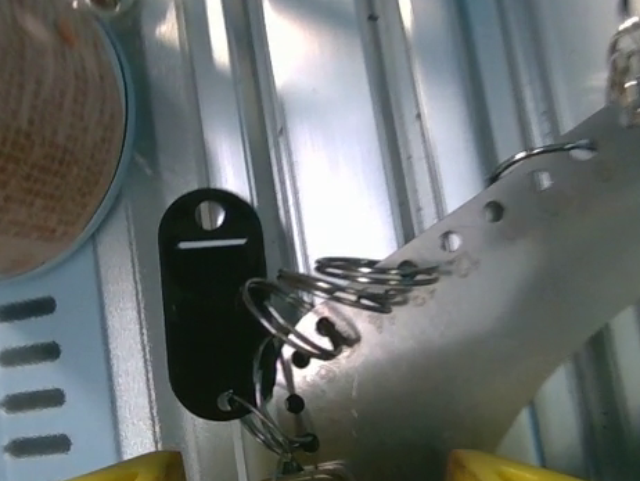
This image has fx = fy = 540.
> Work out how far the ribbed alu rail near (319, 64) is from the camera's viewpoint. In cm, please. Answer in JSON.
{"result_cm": 12.1}
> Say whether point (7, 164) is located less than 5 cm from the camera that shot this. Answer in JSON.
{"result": false}
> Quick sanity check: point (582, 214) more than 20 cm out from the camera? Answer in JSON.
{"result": false}
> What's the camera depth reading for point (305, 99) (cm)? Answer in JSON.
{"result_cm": 12.1}
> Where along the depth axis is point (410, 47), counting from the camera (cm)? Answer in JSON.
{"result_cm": 11.8}
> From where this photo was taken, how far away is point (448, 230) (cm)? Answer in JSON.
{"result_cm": 11.0}
